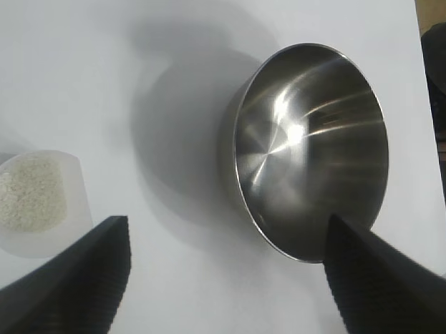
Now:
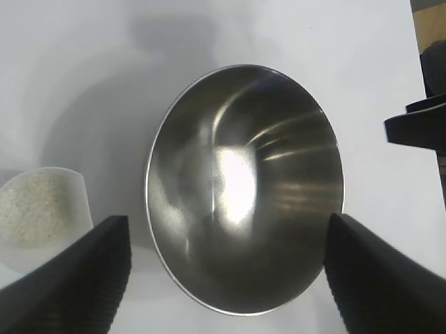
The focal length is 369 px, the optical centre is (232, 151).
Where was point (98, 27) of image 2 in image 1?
[93, 8]
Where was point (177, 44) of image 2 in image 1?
[174, 26]
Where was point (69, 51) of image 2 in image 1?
[64, 33]
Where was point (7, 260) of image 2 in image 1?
[4, 244]
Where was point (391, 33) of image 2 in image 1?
[393, 16]
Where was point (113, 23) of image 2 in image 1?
[108, 3]
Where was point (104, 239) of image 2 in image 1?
on the gripper
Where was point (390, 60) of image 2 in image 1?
[391, 44]
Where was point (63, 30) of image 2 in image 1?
[57, 10]
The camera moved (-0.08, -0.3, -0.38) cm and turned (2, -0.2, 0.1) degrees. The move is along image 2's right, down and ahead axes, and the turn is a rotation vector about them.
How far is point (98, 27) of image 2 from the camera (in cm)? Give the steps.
In image 1: (93, 8)
Lens distortion: small
Corrected for the turn = (93, 8) rotated by (-2, 0.2, -0.1) degrees = (96, 23)
Parallax in y = 23 − 27 = -4 px, too small to triangulate
Depth by eye ≈ 36.4 cm
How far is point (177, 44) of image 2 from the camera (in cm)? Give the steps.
In image 1: (174, 26)
Lens distortion: small
Corrected for the turn = (174, 26) rotated by (-2, 0.2, -0.1) degrees = (176, 40)
Parallax in y = 40 − 44 = -4 px, too small to triangulate
Depth by eye ≈ 40.8 cm
